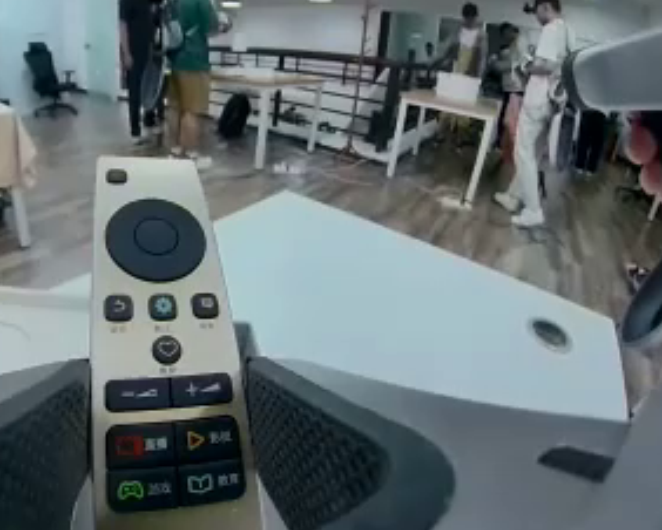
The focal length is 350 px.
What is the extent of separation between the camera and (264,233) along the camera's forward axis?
0.543 m

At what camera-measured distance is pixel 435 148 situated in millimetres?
4393

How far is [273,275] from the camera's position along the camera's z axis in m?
0.463

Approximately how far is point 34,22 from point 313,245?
5774 mm

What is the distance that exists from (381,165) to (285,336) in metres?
3.364

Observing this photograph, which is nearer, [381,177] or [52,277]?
[52,277]

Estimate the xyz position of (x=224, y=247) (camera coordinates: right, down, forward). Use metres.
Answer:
(-0.145, -0.022, 0.485)

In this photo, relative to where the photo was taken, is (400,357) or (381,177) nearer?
(400,357)

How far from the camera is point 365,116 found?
11.714ft

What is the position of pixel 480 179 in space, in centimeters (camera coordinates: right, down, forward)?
(152.8, -79.4, 372.3)

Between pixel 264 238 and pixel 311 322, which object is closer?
pixel 311 322

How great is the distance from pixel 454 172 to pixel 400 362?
3.708 metres

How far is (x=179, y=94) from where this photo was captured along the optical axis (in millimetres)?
2274

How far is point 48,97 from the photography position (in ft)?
12.093

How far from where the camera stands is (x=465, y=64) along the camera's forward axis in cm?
366.7

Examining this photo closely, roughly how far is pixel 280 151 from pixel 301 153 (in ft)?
0.698

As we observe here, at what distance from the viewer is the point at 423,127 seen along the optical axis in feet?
14.604
